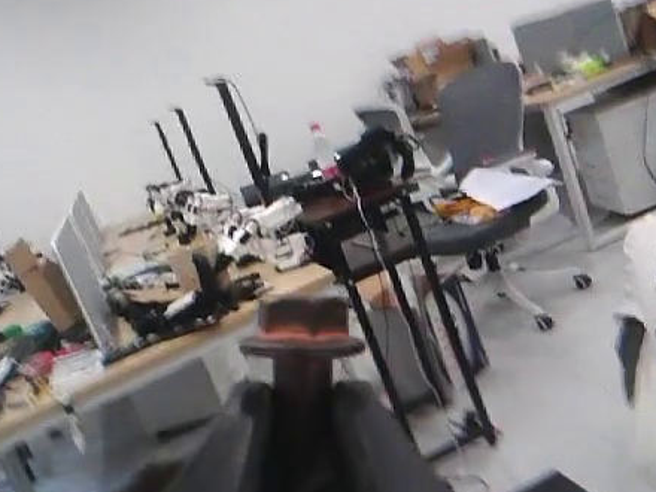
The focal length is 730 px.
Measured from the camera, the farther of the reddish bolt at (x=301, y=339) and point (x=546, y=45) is point (x=546, y=45).
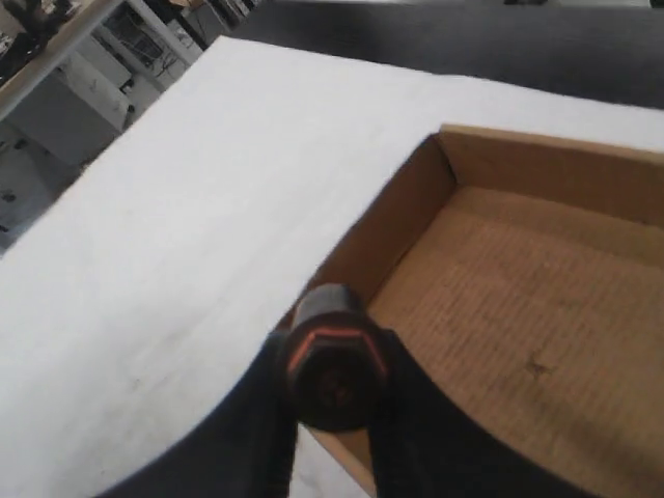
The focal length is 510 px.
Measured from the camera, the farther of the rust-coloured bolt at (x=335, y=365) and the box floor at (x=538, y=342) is the box floor.
